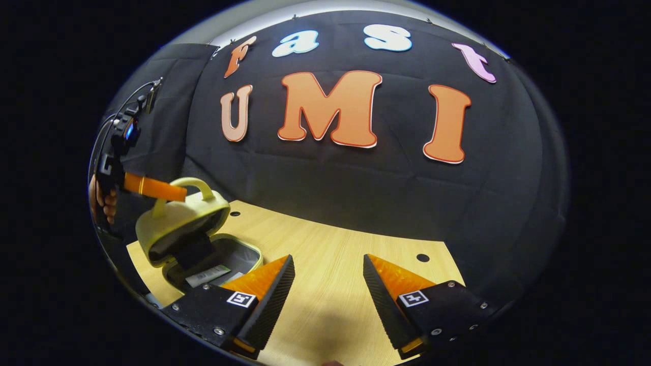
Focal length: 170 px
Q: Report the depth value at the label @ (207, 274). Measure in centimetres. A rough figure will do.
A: 30 centimetres.
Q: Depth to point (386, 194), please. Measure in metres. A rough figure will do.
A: 0.53 metres.
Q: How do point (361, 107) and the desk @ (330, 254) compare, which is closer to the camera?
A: Point (361, 107).
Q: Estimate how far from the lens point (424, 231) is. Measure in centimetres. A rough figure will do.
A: 54 centimetres.
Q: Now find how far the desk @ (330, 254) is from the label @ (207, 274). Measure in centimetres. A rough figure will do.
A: 40 centimetres.
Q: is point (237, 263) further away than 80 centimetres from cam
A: No.
